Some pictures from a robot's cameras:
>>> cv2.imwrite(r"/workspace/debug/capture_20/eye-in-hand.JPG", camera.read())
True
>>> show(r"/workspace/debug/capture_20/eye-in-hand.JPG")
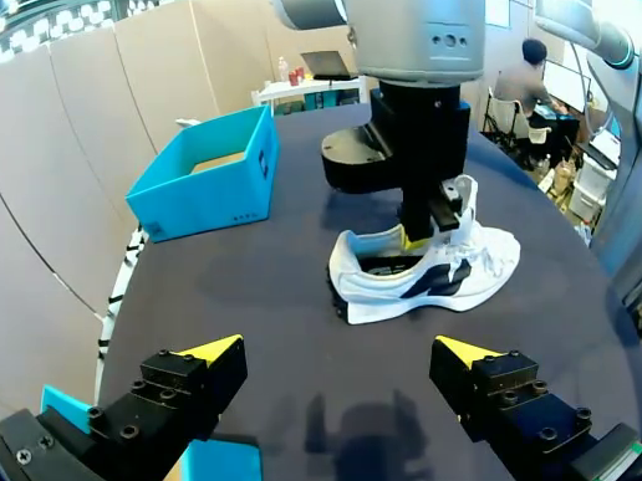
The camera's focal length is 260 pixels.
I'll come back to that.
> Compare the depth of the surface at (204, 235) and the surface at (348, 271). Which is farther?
the surface at (204, 235)
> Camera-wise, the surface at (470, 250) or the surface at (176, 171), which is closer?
the surface at (470, 250)
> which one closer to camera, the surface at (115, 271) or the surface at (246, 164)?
the surface at (246, 164)
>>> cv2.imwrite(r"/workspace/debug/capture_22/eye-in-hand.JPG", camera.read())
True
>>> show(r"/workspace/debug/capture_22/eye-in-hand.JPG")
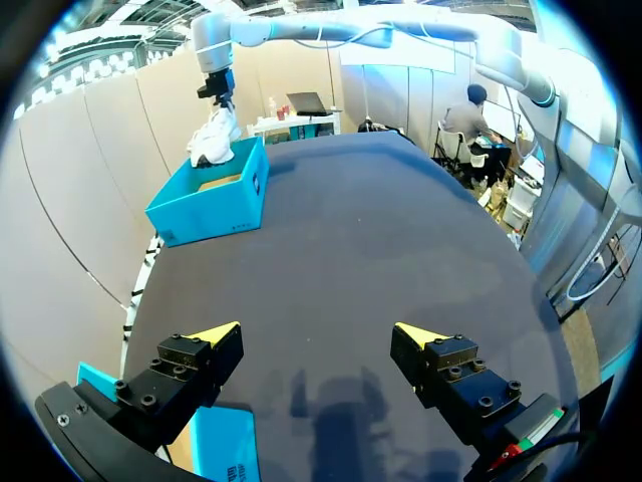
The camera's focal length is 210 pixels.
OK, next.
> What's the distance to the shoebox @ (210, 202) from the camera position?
43.6cm
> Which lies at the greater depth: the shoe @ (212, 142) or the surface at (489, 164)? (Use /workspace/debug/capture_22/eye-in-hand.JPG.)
the surface at (489, 164)
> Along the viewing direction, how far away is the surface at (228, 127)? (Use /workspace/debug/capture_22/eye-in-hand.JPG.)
45.0cm
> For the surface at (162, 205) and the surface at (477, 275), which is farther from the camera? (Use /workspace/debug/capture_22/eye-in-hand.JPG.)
the surface at (162, 205)
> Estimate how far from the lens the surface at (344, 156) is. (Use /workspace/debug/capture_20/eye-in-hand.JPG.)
18.9cm
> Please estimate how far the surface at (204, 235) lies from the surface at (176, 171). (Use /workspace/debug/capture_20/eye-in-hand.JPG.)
29.0cm
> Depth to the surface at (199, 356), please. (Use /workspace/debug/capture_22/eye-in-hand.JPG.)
6.2cm
